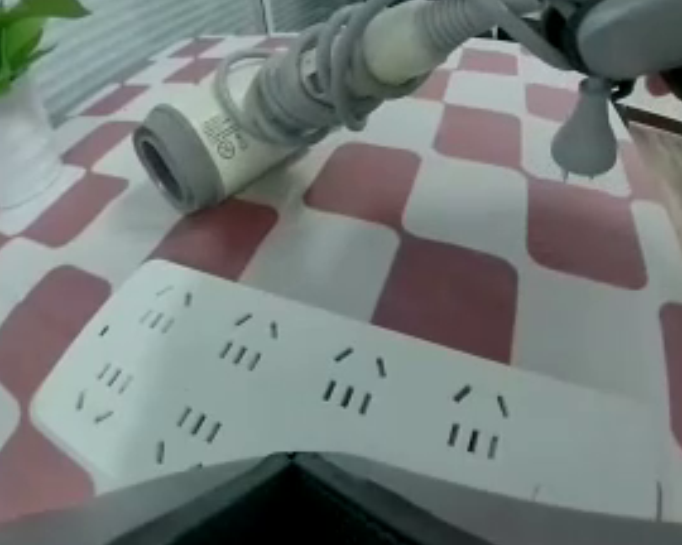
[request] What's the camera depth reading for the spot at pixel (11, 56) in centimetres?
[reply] Around 19.4 centimeters.
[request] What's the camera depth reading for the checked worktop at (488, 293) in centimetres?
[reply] Around 18.6 centimeters.
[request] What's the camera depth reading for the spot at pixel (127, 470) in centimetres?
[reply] Around 10.9 centimeters.
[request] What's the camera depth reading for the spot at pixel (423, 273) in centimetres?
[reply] Around 19.6 centimeters.
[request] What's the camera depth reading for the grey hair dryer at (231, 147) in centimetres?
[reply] Around 20.7 centimeters.
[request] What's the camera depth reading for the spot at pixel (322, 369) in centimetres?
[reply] Around 13.0 centimeters.
